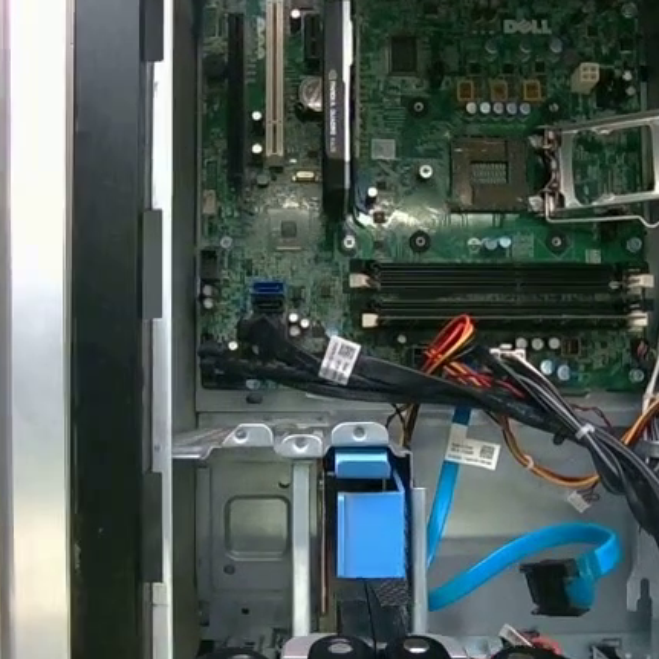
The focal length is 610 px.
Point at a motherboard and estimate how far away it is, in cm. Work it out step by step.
Location: (404, 153)
Edge pixels: (200, 192), (639, 196)
Size in pixels = sqrt((639 - 200)^2 + (196 - 192)^2) = 439 px
Physical size ≈ 23.2 cm
Distance from the camera = focal length * physical size / size in pixels = 610 * 23.2 / 439 = 32.2 cm
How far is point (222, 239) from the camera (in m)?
0.328
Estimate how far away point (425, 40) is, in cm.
33.7
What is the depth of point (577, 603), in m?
0.163
